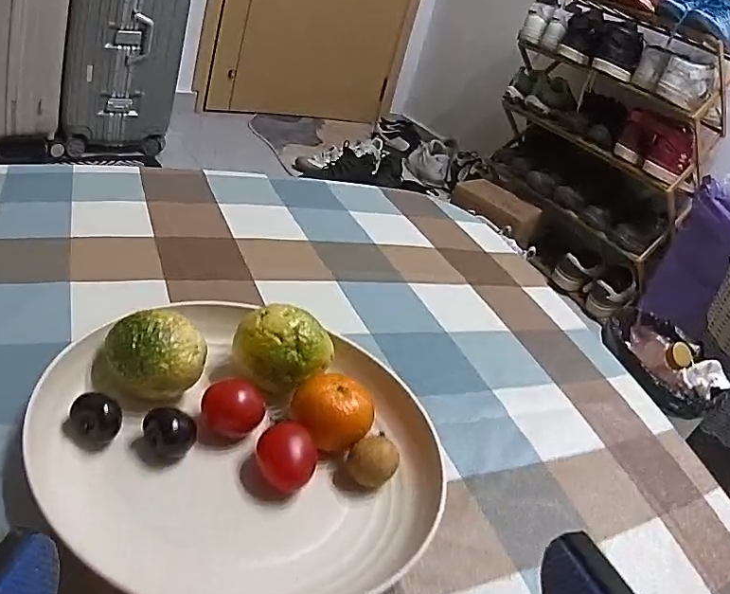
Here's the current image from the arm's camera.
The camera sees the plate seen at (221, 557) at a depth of 24.6 cm.
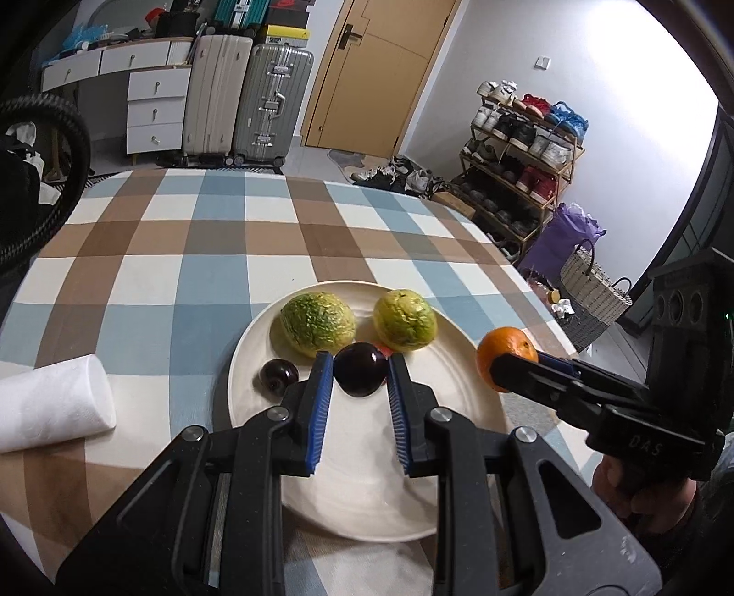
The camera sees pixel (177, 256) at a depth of 25.3 cm.
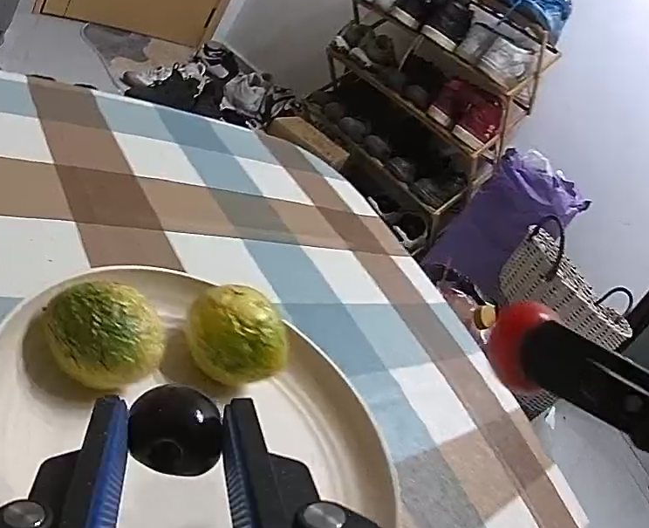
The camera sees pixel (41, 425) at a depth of 19.4 cm.
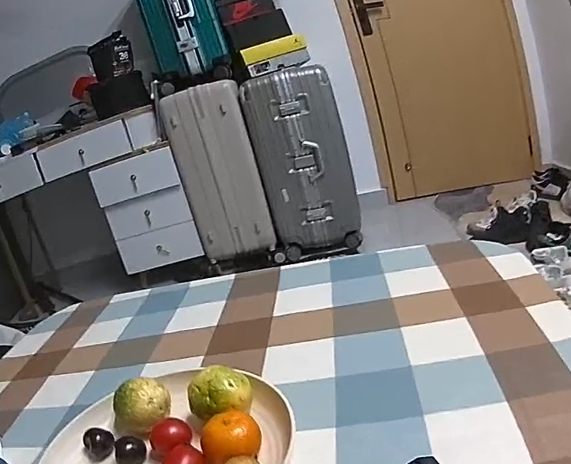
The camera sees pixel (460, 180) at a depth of 248.0 cm.
